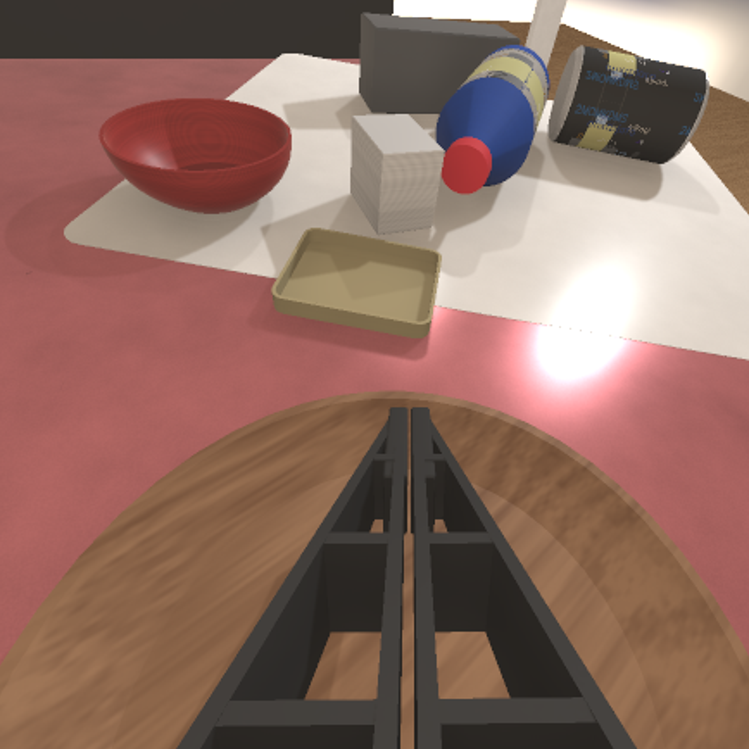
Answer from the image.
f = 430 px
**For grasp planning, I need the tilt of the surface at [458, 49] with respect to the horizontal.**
90°

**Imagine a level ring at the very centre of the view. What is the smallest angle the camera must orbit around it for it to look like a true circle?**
38°

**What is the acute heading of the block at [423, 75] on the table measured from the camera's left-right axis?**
15°

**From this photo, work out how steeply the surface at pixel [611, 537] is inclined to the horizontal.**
28°

